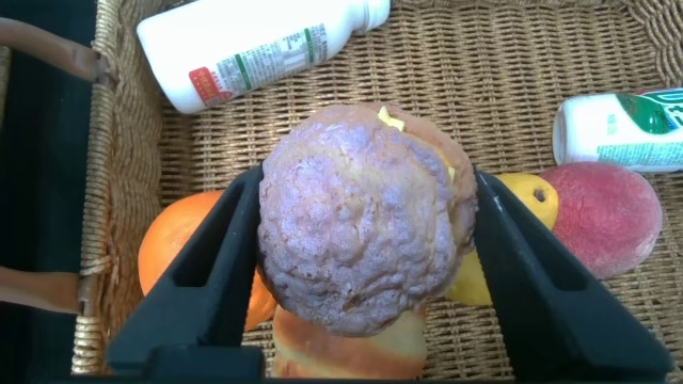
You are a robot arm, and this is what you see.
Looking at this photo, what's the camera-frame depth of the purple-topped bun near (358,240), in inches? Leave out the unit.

3.3

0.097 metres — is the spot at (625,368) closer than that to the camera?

Yes.

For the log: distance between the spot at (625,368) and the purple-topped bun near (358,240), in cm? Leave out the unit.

5.5

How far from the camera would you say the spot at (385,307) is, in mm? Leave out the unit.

95

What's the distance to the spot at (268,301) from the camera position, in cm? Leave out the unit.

15.6

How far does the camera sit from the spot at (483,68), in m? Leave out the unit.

0.255

